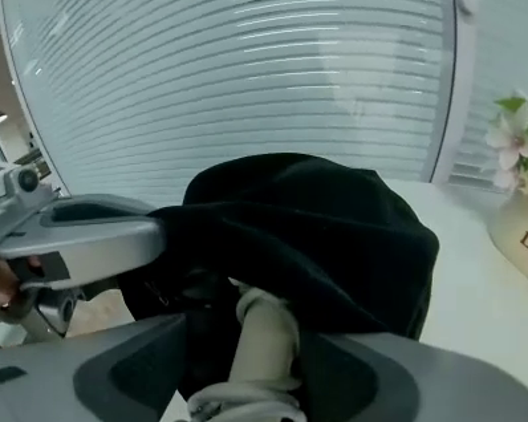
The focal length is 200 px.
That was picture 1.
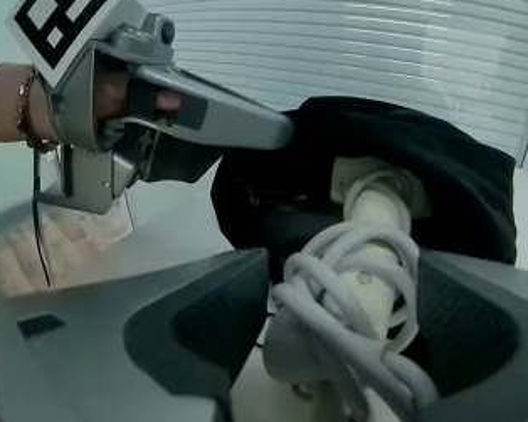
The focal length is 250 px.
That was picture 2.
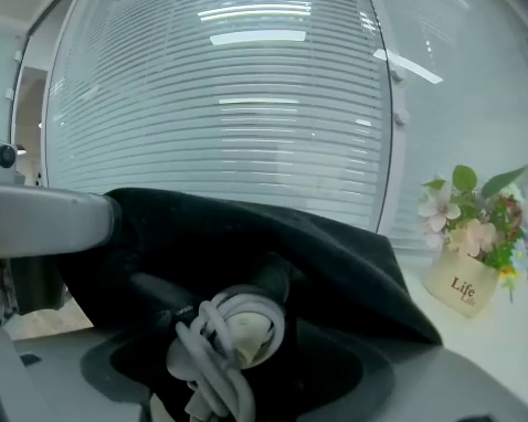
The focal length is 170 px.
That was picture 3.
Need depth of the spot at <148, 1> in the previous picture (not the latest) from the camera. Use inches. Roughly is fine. 20in
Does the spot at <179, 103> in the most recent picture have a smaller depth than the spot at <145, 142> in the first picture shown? yes
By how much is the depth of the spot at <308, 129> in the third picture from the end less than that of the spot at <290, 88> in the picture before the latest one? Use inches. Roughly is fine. 5in
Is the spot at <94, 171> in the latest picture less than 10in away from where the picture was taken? no
